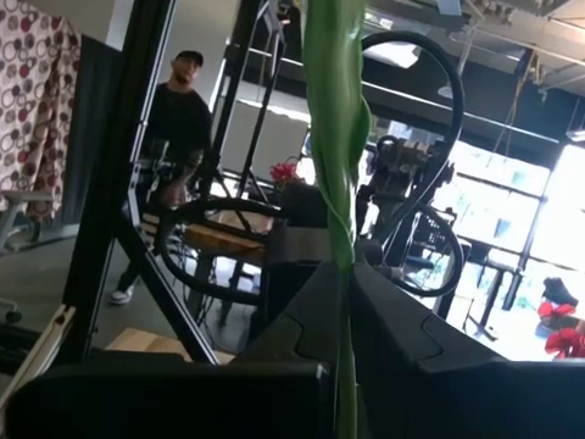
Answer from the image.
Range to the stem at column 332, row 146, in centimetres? Close to 10.4cm.
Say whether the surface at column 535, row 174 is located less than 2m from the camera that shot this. no
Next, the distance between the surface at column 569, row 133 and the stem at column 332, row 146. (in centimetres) The distance is about 503.2cm.
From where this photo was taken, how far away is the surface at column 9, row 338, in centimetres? 56.6cm, roughly.
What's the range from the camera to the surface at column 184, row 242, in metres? Estimated at 1.635m.
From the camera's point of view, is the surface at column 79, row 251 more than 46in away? no
